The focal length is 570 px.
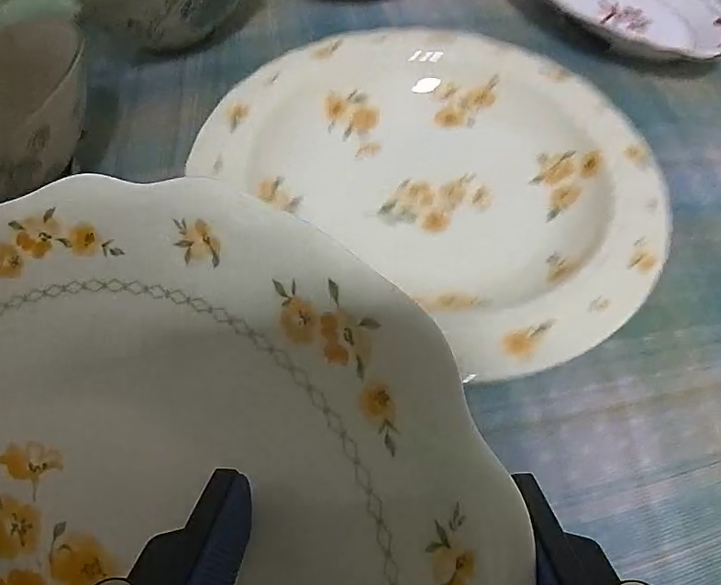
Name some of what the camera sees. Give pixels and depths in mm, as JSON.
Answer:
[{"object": "large flowered plate", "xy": [440, 190], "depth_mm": 254}]

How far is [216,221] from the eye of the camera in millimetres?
134

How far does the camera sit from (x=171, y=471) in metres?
0.124

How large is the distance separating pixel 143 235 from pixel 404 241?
4.88 inches

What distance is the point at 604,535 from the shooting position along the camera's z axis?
0.577 ft

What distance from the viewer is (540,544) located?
8.8cm

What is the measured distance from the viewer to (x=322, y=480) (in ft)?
0.377

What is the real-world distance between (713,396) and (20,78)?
37.1 centimetres

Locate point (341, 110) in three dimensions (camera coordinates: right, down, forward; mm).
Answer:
(-10, -91, 273)

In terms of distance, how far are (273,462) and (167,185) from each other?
0.074m

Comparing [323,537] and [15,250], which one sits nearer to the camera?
[323,537]

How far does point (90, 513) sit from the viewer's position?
119mm

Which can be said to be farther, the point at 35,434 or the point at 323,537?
the point at 35,434

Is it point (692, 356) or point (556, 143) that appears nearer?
point (692, 356)

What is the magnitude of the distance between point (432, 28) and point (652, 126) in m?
0.154

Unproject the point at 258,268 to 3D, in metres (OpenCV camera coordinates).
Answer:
(-0.024, -0.006, 0.130)

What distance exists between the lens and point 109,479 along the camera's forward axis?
124 mm

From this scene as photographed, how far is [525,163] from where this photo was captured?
0.259 metres
